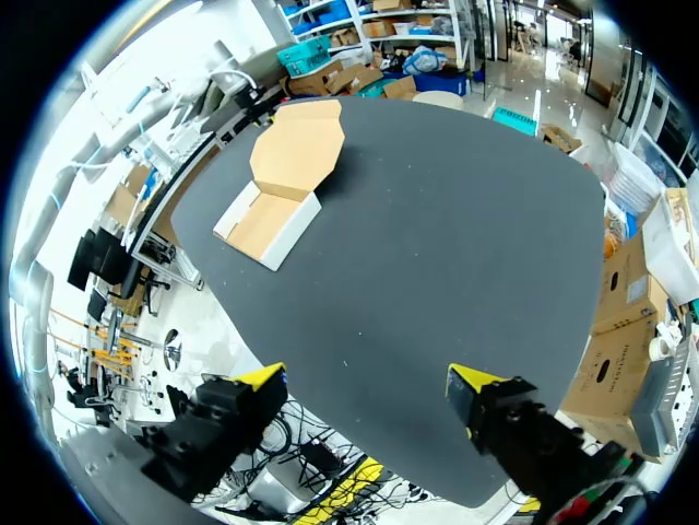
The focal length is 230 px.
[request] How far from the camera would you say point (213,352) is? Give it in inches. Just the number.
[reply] 49.6
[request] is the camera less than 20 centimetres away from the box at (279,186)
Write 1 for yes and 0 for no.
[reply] 0
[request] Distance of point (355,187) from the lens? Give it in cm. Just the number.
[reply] 39.3
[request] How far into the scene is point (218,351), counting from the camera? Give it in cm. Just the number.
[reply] 124.7
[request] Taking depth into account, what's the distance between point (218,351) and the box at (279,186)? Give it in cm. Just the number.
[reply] 133.6
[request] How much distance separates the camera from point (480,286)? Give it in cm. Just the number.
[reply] 27.4
